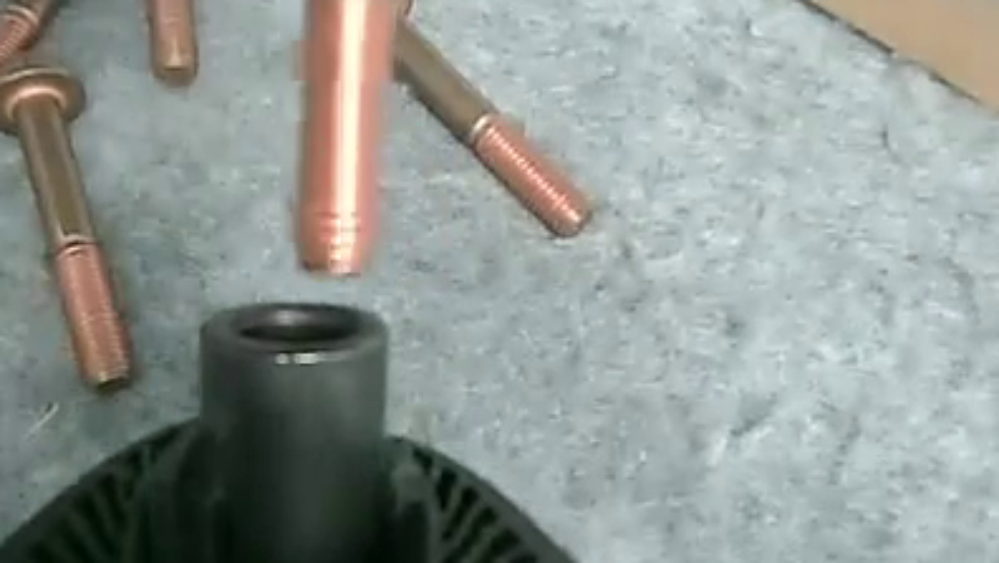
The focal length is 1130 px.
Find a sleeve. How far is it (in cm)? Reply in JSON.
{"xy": [293, 369], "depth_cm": 10.9}
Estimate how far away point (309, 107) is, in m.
0.111
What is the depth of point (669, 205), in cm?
23.9
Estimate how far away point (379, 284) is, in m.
0.222
